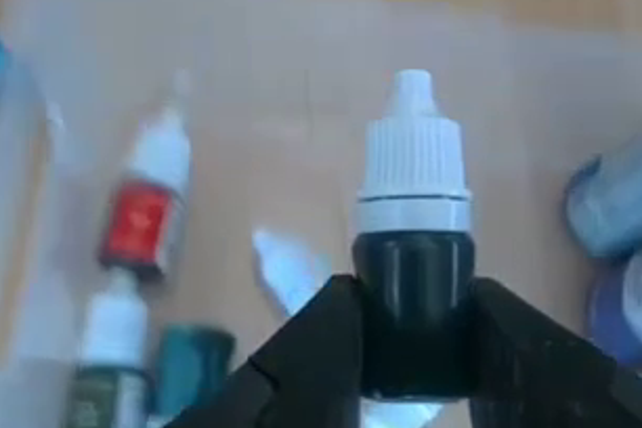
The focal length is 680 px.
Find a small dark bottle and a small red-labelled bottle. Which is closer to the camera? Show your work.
Small dark bottle: pixel (416, 244), depth ≈ 9.5 cm
Small red-labelled bottle: pixel (145, 223), depth ≈ 18.3 cm
Comparison: 9.5 < 18.3
Closer to the camera: small dark bottle
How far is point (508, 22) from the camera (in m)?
0.252
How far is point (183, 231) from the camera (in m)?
0.198
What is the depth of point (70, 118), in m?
0.205
